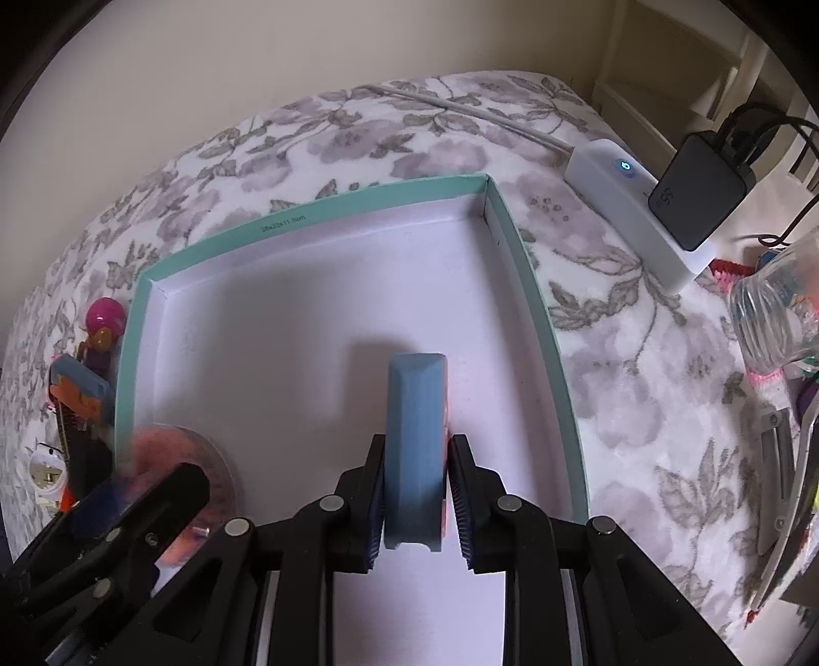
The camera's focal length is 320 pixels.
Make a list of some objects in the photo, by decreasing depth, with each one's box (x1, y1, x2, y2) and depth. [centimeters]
- white and green tray: [115, 175, 588, 664], 15.4 cm
- white power strip: [564, 139, 716, 293], 14.7 cm

